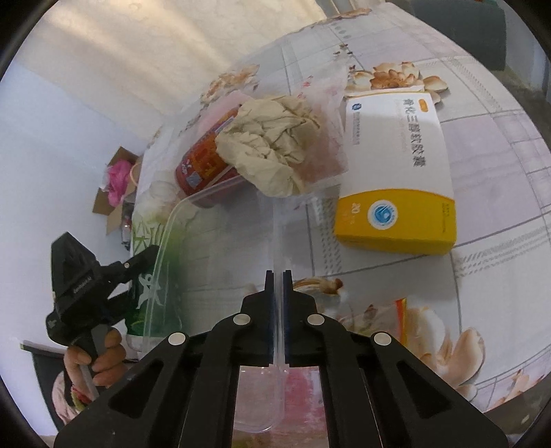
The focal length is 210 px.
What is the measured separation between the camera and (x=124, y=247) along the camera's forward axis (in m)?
1.159

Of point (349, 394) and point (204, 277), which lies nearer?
point (349, 394)

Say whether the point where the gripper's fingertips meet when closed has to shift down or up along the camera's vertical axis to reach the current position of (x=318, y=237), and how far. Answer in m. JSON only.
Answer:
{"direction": "up", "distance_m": 0.028}

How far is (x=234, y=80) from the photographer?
1.042 ft

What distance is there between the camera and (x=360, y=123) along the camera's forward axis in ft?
0.408

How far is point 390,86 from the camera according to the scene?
0.155 meters

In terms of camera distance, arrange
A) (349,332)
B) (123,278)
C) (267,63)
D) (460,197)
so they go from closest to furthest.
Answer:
(349,332) < (460,197) < (123,278) < (267,63)

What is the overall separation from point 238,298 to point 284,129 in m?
0.140

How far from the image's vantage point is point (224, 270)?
192 millimetres

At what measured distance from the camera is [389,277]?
0.394ft

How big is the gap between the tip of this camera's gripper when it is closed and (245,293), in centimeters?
5.8

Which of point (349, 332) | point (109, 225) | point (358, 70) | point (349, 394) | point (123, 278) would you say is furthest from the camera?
point (109, 225)

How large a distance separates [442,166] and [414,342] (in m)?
0.105

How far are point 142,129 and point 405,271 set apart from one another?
4.204 ft

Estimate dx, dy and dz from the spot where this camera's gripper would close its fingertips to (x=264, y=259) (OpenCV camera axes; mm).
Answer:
(-15, -9, 45)

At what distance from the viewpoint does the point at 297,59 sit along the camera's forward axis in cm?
24.2

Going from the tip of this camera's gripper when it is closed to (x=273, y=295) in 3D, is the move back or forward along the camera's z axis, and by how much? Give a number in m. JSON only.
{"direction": "back", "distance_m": 0.032}

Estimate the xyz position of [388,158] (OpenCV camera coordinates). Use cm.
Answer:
(6.3, -4.0, 10.9)

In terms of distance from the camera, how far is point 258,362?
0.214 ft

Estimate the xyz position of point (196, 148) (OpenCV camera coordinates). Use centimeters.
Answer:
(-7.4, -6.9, 16.6)

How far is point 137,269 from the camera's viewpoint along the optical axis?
0.525ft

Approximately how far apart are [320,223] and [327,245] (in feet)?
0.061

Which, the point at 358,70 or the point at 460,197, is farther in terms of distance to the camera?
the point at 358,70

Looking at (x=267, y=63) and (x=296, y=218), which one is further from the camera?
(x=267, y=63)

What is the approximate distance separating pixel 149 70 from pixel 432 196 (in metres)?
1.224

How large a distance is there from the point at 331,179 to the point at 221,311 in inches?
5.83

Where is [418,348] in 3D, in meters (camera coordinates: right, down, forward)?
(0.084, 0.075, 0.094)
